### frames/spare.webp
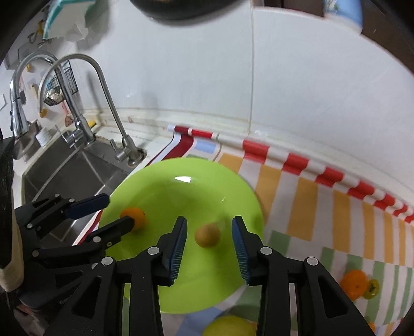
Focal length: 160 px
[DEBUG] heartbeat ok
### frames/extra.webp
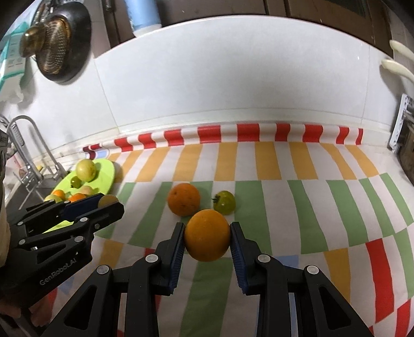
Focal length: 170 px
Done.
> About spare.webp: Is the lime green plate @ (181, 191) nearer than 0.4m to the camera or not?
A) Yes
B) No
A
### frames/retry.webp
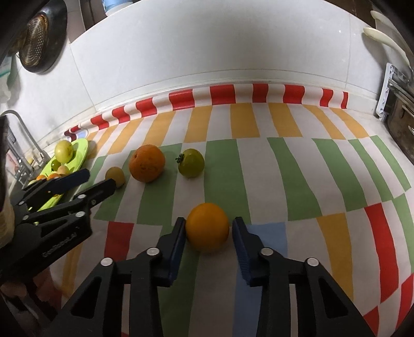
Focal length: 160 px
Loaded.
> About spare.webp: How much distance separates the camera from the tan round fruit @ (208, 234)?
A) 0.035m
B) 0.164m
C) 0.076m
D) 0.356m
B
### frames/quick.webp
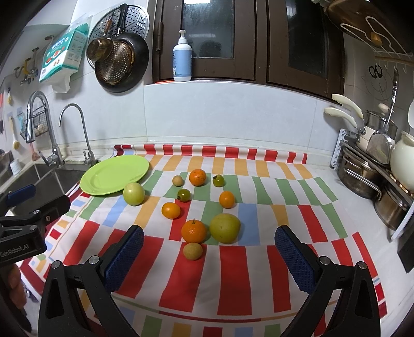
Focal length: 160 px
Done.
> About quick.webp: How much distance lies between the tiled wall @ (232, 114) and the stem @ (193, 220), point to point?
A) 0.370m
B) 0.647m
A
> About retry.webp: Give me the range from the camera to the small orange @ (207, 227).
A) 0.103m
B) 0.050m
A
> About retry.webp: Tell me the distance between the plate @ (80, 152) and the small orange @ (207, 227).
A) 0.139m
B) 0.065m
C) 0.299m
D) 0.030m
C
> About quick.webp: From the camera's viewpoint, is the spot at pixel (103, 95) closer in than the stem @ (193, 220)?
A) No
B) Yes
A
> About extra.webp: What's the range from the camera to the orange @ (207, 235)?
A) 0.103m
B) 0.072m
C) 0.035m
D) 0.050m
A
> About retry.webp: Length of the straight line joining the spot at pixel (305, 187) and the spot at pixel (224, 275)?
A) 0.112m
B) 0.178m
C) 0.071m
A
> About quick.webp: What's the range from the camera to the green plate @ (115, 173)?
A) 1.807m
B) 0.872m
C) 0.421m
C
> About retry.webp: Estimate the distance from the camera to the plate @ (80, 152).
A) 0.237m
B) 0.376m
A
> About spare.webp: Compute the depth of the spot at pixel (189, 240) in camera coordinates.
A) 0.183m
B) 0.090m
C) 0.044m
A
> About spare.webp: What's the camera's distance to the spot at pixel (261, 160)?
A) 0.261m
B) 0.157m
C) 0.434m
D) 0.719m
A
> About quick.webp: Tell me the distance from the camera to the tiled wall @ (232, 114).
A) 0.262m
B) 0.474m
B
